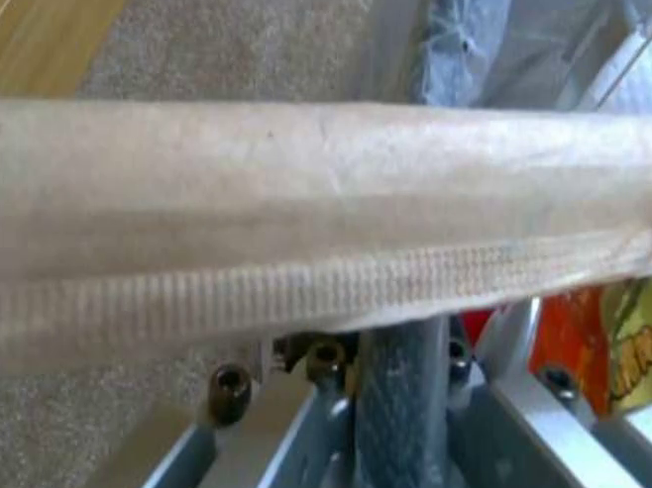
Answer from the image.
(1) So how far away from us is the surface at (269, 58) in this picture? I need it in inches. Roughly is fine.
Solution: 15 inches
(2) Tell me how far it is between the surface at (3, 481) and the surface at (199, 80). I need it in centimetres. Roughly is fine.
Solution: 24 centimetres
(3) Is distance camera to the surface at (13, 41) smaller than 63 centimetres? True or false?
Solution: true
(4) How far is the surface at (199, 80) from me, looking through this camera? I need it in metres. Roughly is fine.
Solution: 0.37 metres
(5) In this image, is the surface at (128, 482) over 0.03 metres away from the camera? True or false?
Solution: true
